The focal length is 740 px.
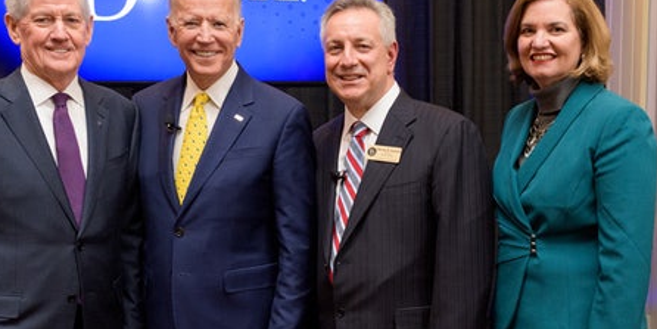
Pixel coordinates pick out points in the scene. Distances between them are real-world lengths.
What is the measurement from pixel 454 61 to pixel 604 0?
1.10 metres

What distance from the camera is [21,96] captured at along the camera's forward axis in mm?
1754

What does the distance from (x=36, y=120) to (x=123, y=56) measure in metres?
1.90

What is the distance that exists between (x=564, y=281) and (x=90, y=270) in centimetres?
112

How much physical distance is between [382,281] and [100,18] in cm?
231

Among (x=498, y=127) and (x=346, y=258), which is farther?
(x=498, y=127)

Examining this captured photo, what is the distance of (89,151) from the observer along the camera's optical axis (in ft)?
5.88

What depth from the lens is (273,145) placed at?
1886 mm

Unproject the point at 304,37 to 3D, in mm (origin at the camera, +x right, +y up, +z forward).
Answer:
(-127, 657, 3867)

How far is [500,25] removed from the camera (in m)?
4.43

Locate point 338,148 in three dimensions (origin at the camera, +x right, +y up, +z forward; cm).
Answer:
(2, 4, 199)

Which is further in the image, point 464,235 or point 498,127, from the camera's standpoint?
point 498,127

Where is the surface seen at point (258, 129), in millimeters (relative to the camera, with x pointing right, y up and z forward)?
(-178, 90, 1888)

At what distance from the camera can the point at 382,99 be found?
6.34 feet

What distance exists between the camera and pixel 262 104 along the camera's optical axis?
193 cm

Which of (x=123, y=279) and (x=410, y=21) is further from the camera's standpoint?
(x=410, y=21)

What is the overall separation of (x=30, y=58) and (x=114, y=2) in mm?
1831

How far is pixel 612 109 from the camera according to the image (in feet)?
5.73

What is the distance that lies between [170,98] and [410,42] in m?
2.50

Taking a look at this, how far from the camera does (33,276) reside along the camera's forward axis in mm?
1708

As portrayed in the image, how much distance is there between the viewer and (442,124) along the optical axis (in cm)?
185
